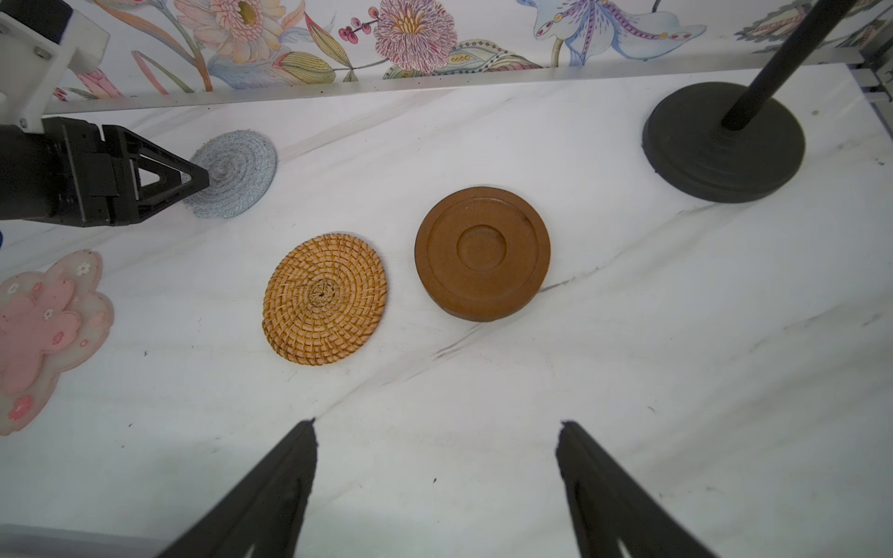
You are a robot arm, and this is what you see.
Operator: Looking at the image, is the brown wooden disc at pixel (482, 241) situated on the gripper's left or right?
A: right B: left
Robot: A
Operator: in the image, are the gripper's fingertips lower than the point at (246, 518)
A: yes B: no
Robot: B
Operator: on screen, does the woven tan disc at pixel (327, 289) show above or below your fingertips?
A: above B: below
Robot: A
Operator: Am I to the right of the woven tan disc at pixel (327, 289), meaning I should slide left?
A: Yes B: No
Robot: A
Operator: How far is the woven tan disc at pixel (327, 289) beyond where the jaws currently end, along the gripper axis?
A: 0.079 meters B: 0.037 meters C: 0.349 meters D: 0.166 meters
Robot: D
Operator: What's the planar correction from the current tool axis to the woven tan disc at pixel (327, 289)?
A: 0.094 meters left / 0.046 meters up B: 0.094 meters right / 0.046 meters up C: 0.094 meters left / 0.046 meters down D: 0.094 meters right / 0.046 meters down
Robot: C
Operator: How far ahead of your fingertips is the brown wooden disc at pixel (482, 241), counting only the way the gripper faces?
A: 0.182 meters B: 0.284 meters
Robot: A
